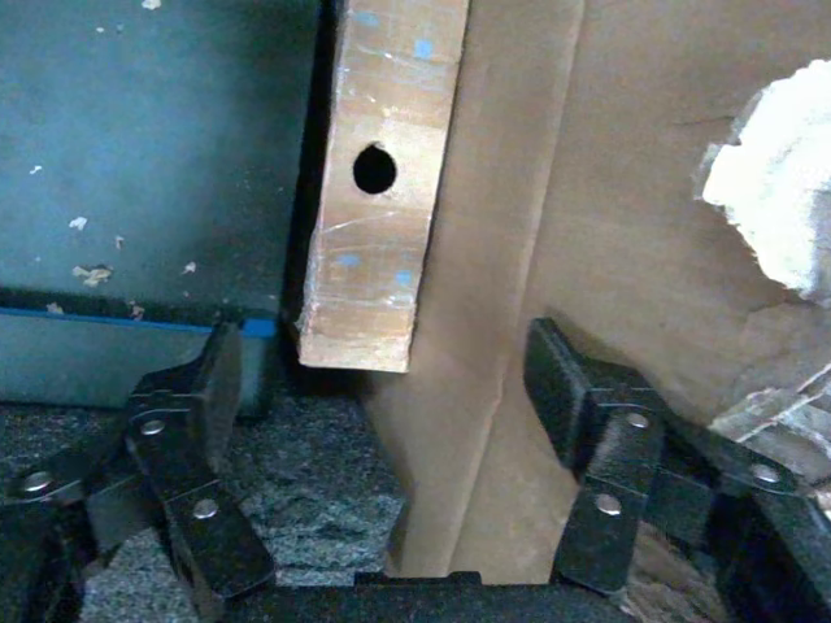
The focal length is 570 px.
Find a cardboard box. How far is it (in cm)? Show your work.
Pixel: (387, 196)
Edge pixels: (322, 174), (438, 190)
Size in pixels = sqrt((438 - 322)^2 + (190 - 174)^2) = 117 px
Actual size ≈ 4.2 cm
Distance from the camera = focal length * actual size / size in pixels = 570 * 4.2 / 117 = 20.5 cm
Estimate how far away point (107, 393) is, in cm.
22.4
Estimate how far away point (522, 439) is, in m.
0.161
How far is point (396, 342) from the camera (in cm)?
22.0
